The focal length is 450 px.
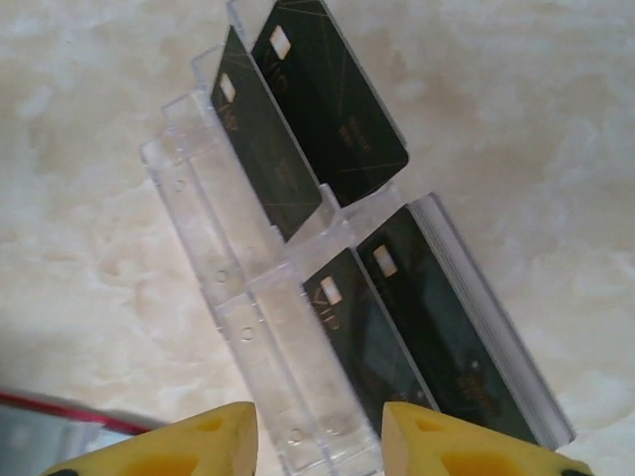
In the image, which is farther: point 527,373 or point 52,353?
point 52,353

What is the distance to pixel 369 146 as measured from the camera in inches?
6.42

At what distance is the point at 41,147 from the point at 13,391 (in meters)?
0.149

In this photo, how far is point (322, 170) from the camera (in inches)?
7.22

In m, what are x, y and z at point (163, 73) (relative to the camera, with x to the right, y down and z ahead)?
(-0.098, -0.105, 0.287)

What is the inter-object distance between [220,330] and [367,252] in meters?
0.124

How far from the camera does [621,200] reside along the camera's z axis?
0.256m

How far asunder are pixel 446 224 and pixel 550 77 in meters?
0.189

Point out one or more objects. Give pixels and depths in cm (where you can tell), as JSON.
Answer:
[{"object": "card holder", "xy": [278, 307], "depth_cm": 25.4}, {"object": "clear tiered rack", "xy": [238, 307]}]

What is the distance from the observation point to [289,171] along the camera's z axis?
18.1 cm

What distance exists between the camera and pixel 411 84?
0.905 ft

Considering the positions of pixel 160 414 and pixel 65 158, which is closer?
pixel 160 414

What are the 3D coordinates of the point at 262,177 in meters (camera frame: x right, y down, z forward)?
(-0.024, -0.026, 0.197)

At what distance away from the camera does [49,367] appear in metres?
0.255

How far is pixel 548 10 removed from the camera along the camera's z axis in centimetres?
28.1

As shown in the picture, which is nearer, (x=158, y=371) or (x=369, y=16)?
(x=158, y=371)

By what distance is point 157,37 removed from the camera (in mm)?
292

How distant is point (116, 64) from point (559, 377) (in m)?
0.327
